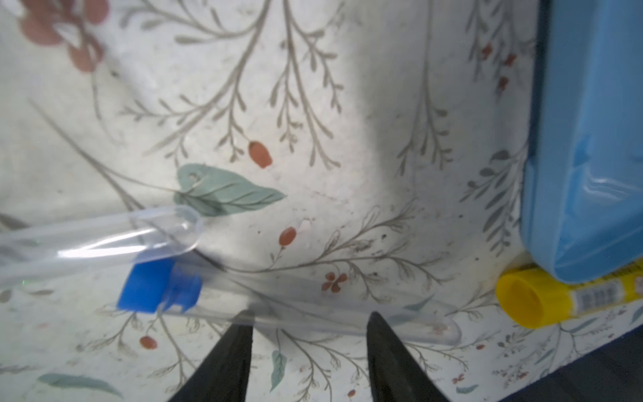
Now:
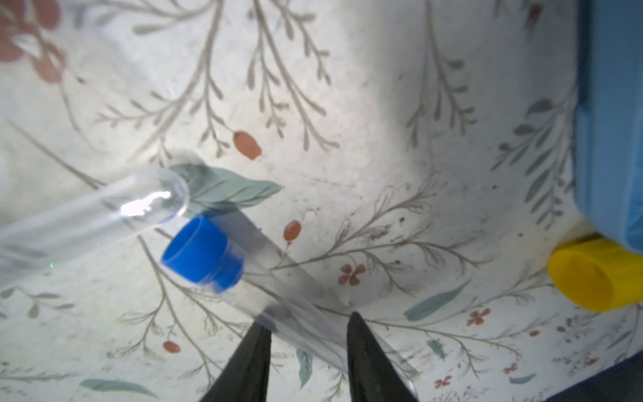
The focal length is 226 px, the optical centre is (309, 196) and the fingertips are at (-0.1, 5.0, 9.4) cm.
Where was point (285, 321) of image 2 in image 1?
[268, 322]
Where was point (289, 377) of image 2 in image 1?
[261, 379]
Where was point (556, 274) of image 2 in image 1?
[501, 295]
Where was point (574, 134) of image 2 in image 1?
[523, 180]
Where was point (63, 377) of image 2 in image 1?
[21, 370]
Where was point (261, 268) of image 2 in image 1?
[254, 269]
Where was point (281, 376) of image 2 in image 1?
[254, 378]
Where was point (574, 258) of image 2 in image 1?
[516, 282]
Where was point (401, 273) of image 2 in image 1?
[377, 284]
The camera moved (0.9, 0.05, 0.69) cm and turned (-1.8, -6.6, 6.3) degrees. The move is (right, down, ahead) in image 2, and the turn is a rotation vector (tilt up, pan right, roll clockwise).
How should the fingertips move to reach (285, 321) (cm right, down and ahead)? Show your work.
Same point in image 1: (268, 322)
Lens distortion: small
With the camera's turn undone = (268, 322) rotated by (1.8, 6.6, -6.3) degrees = (308, 314)
Disparity in x = 308 − 285 = 23 px
Pixels from centre = 308 − 309 = -1 px
Depth = (focal length × move right − pixels from centre × move ahead) / disparity = (226 × 0.9 − (-1) × 0.69) / 23 = (203.4 − (-0.69)) / 23 = 204.09 / 23 = 8.9 cm
Right of the camera ≈ -0.9 cm
Down from the camera ≈ 4.6 cm
Offset = (right, down, depth) − fingertips = (-0.9, 4.6, 8.9) − (-0.1, 5.0, 9.4) = (-0.8, -0.4, -0.5) cm
Between the fingers? yes
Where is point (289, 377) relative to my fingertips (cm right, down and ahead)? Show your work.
Same point in image 1: (261, 379)
Lens distortion: small, but non-square pixels can throw off triangulation
Estimated depth ≈ 11.8 cm
Right of the camera ≈ -1.0 cm
Down from the camera ≈ 8.9 cm
Offset = (right, down, depth) − fingertips = (-1.0, 8.9, 11.8) − (-0.1, 5.0, 9.4) = (-0.9, 3.9, 2.4) cm
Between the fingers? no
